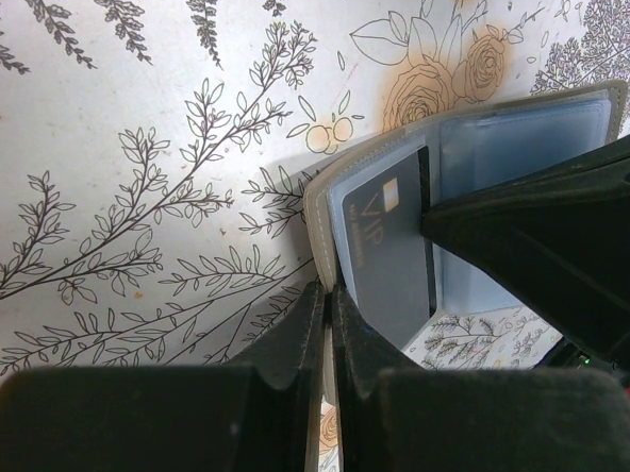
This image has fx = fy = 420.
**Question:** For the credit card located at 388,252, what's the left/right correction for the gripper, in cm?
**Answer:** 2.3 cm right to line up with the credit card located at 388,252.

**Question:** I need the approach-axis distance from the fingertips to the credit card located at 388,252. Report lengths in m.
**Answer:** Around 0.018 m forward.

